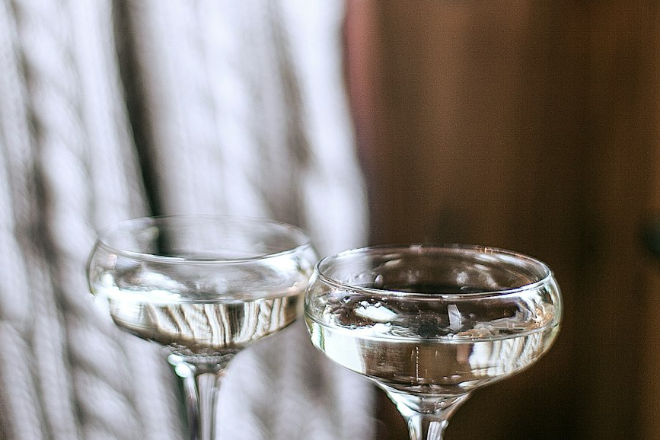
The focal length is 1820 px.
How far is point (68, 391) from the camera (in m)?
1.19
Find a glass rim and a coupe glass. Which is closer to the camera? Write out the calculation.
Glass rim: at (435, 249), depth ~ 79.3 cm
Coupe glass: at (429, 379), depth ~ 71.5 cm
Compare the depths: 71.5 < 79.3
Closer: coupe glass
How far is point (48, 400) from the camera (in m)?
1.18
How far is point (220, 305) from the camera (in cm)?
76.5
